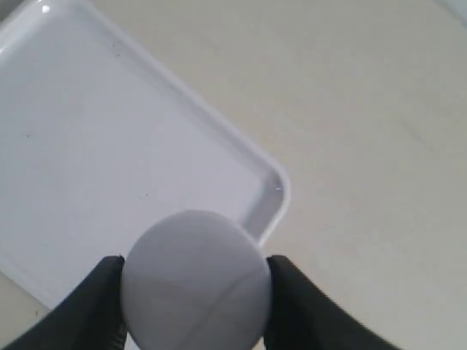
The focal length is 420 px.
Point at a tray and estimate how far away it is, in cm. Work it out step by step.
Location: (61, 141)
Endpoints: (3, 273), (172, 75)
Size in the image = sqrt((172 - 3)^2 + (273 - 75)^2) = 260 px
Actual size ≈ 19.7 cm
Depth = focal length * actual size / size in the image = 420 * 19.7 / 260 = 31.8 cm
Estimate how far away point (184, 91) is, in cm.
35.2
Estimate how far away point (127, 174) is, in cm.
33.4
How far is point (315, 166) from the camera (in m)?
0.376
